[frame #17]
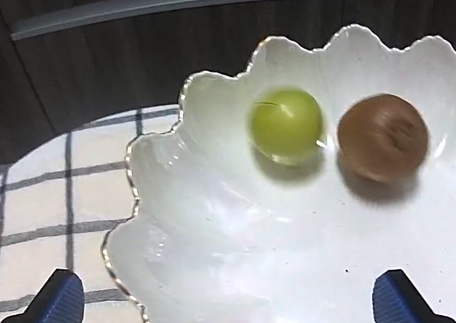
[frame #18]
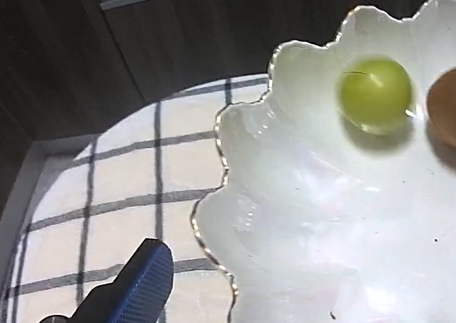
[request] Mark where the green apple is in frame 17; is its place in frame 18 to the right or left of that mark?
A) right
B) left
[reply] A
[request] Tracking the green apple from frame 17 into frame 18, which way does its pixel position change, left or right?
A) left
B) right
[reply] B
